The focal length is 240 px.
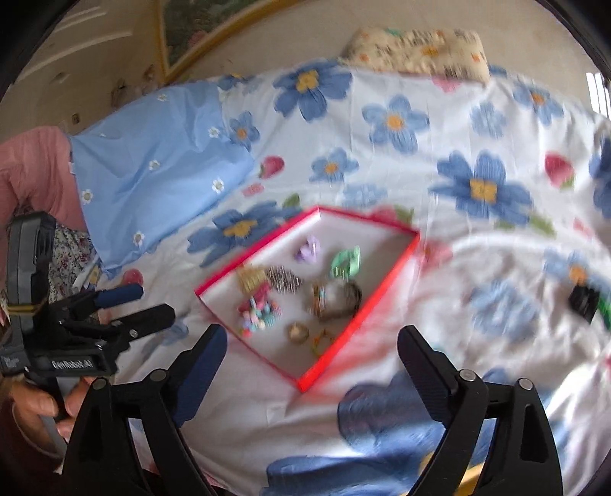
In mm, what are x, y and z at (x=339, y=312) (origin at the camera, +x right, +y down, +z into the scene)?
(33, 58, 261)

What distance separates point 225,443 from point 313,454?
0.082m

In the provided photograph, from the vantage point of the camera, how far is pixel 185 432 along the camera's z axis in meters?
0.164

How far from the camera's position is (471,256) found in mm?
305

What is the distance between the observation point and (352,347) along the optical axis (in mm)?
227

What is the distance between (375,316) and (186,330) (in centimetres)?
25.0

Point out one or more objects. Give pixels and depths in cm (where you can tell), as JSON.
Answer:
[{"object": "cream patterned cushion", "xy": [416, 48]}, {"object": "black clip", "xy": [583, 302]}, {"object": "pale blue pillow", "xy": [153, 168], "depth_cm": 68.0}]

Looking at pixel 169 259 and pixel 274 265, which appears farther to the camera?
pixel 169 259

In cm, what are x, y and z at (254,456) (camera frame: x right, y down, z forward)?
(-4.5, 15.9, 13.7)

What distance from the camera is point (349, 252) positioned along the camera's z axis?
33.4 cm

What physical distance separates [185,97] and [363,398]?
3.719ft

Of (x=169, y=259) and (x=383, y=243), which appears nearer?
(x=383, y=243)

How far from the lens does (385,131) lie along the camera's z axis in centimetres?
54.2

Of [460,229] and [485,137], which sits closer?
[460,229]

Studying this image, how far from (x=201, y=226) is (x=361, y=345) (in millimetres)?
550

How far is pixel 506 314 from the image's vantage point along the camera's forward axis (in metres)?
0.208

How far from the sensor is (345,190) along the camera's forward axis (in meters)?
0.580

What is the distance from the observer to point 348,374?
20.0 centimetres
